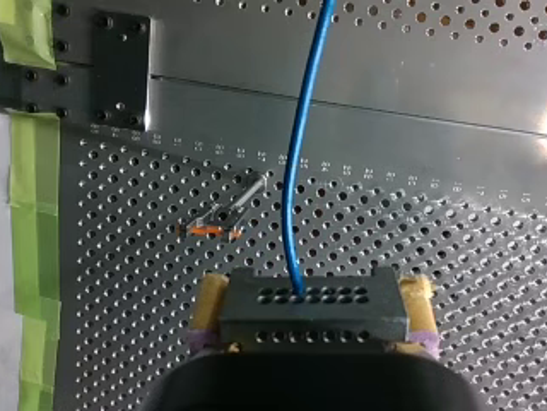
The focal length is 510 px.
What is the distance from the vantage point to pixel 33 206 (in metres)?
0.530

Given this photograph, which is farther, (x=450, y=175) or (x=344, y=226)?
(x=344, y=226)

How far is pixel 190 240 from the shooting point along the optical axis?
0.510 m

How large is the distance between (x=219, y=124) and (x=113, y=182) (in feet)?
0.397

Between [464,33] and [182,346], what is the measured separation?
1.317ft

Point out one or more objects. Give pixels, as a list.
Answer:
- dark connector (315,319)
- blue cable (294,151)

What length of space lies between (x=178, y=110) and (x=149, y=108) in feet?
0.089

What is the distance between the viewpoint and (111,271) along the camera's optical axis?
20.99 inches

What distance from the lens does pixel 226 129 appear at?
47.7cm

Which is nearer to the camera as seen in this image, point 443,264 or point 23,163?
point 443,264

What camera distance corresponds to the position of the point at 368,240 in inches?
18.83

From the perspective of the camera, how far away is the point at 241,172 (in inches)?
19.05

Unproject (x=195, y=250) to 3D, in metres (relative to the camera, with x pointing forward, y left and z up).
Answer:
(0.511, 0.076, -0.045)

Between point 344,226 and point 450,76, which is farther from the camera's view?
point 344,226

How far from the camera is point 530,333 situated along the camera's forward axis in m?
0.473

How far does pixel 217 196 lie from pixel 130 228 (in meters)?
0.094

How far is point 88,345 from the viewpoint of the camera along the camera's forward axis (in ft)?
1.837

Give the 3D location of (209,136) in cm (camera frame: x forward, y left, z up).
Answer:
(48.1, 5.9, 6.4)
